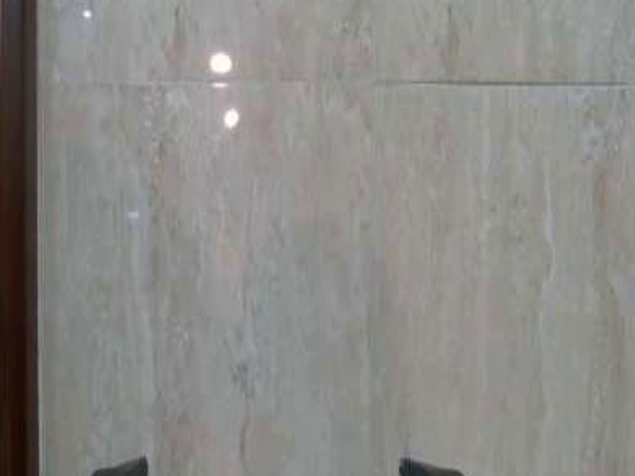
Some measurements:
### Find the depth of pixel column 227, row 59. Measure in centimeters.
38.8cm

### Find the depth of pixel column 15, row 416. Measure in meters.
0.331m

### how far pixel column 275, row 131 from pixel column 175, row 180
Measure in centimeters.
7.9cm

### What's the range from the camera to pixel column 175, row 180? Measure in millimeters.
377mm

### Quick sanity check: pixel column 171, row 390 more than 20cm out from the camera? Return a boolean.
True

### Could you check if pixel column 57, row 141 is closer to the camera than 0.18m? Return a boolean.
False

